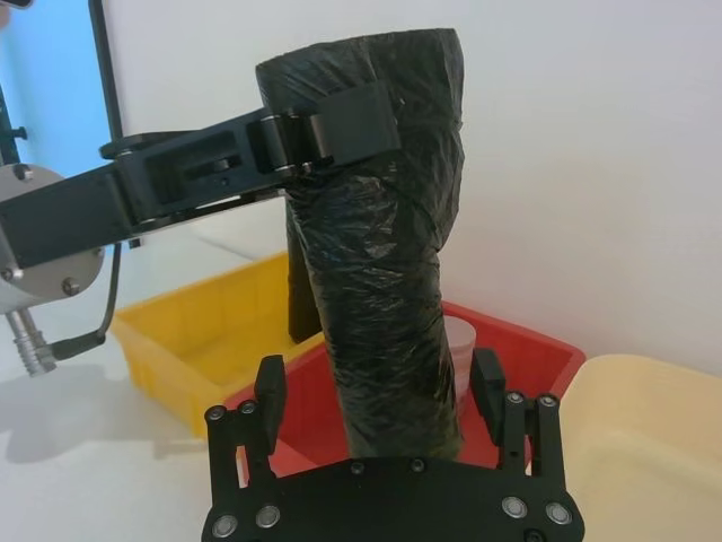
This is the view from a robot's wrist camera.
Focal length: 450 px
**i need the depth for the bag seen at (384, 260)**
about 13.3 centimeters

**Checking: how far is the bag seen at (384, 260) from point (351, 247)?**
about 1.0 centimeters

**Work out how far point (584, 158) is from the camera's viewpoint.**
about 37.6 centimeters

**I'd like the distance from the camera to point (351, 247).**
about 13.2 centimeters

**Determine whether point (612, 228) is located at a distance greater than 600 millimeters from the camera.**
no

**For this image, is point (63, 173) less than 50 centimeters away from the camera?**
no

